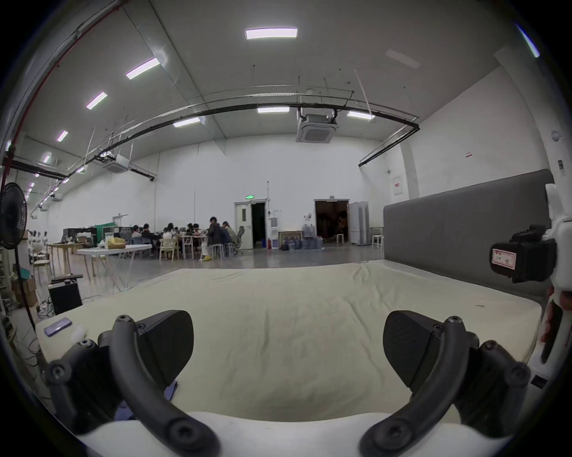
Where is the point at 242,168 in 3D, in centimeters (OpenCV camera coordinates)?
(-199.6, -275.9, 719.2)

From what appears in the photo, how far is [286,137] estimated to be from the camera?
7.261 metres

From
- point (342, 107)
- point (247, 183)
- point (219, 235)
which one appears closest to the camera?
point (342, 107)

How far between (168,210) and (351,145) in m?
9.568

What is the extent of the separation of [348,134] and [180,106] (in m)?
7.398

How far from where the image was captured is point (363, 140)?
7484 millimetres

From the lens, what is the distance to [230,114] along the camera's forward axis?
5340mm

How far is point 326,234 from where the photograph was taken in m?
7.930

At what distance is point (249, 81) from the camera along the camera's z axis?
373.1cm

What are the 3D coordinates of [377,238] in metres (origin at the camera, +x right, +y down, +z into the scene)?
(3.427, 0.338, 5.756)

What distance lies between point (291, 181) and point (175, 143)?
6.111 m

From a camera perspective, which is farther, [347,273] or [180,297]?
[347,273]

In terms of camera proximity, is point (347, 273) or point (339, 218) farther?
point (339, 218)

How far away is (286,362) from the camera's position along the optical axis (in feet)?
1.123

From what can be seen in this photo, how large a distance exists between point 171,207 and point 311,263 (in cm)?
707.4

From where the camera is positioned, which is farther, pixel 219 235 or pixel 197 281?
pixel 219 235

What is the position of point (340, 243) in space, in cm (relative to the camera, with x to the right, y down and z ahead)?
(255.9, 67.7, 769.9)

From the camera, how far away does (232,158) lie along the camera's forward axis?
23.465ft

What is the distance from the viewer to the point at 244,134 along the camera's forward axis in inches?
274.64

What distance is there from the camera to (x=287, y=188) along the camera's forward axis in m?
7.334

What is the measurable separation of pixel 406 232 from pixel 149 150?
416.16 inches

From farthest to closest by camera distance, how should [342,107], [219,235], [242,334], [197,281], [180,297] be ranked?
[219,235] → [342,107] → [197,281] → [180,297] → [242,334]

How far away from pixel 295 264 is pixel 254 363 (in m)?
3.932
